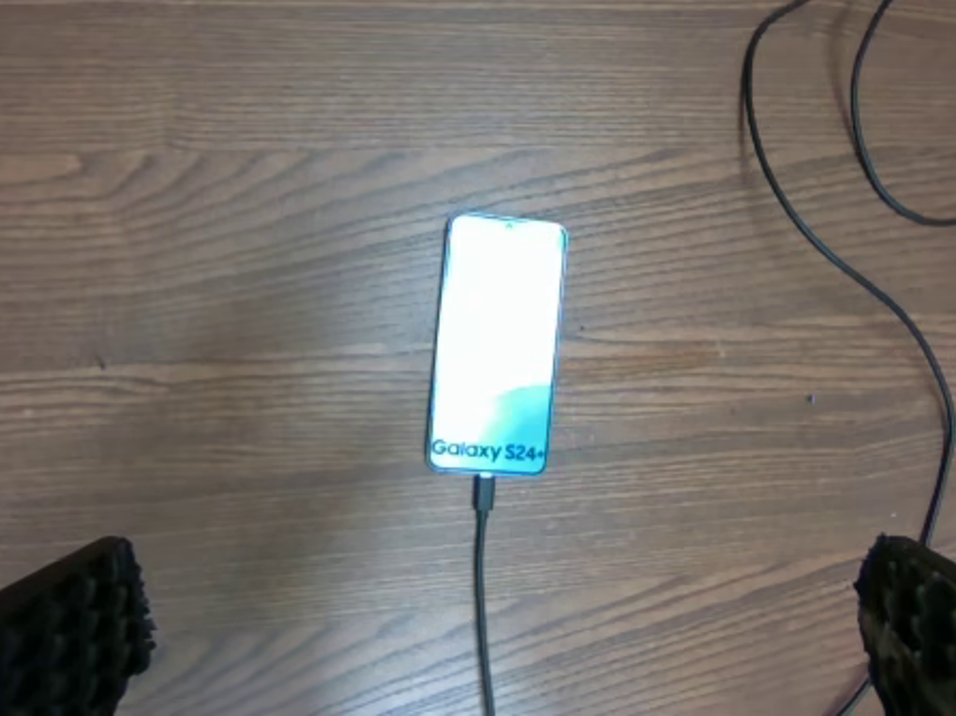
Q: How distant is the phone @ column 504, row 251 from the gripper fingertips?
A: approx. 350 millimetres
